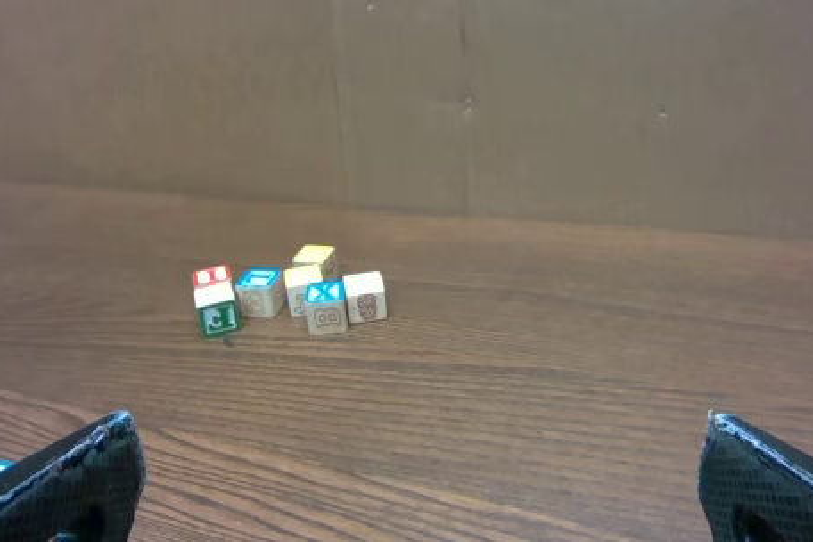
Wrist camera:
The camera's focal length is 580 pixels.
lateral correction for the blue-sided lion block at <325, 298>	left
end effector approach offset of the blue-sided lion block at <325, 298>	0.315 m
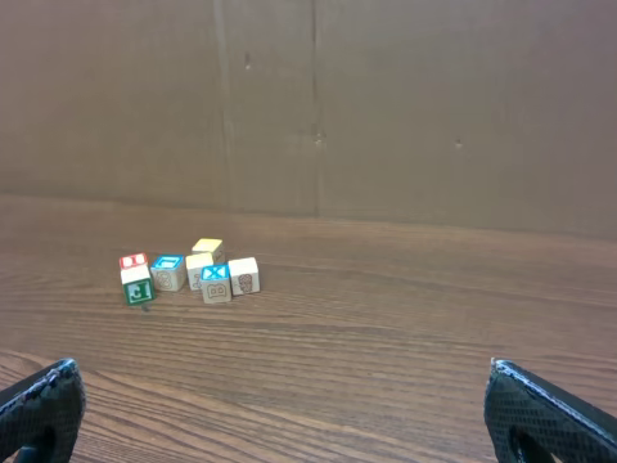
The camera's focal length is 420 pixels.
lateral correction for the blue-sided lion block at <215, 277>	left
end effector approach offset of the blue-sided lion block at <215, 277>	0.315 m
